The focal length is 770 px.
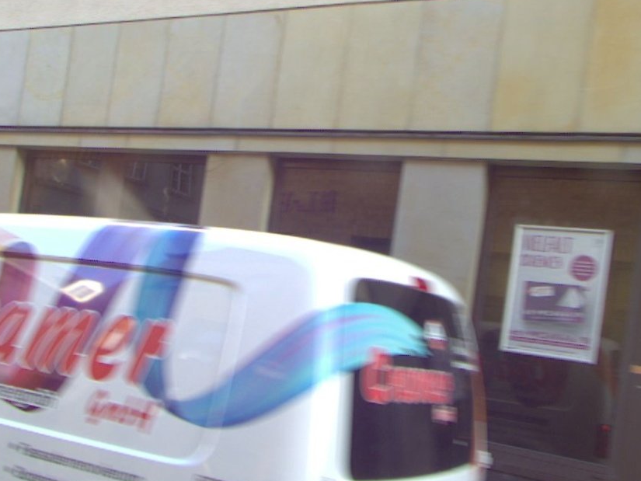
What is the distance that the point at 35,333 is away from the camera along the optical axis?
2525 mm

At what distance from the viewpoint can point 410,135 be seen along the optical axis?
19.1ft

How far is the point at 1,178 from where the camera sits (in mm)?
7857

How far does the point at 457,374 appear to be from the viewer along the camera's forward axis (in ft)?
8.41

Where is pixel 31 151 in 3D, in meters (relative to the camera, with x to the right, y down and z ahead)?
(-2.96, -0.86, 7.88)

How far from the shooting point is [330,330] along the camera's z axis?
214 centimetres

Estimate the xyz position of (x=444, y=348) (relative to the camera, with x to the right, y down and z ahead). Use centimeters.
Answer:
(41, 35, 256)

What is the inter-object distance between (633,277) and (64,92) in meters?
5.43

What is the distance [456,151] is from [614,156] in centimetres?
106

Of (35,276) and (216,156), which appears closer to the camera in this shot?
(35,276)

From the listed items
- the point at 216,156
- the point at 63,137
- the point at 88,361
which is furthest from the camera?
the point at 63,137

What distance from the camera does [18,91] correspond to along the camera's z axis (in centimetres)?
787

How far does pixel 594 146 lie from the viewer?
517 cm

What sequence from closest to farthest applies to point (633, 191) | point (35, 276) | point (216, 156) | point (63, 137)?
point (35, 276), point (633, 191), point (216, 156), point (63, 137)

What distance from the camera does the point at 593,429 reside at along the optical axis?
5070 mm

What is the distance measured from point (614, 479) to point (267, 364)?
3.70m

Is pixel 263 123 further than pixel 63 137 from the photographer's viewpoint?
No

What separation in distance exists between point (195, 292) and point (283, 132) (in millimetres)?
4075

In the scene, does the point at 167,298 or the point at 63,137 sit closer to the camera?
the point at 167,298

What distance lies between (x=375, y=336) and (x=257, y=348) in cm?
35

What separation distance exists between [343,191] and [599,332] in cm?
218

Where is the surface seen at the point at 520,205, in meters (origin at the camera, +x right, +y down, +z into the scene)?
(1.41, -0.23, 5.53)

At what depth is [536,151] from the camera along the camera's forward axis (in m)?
5.35
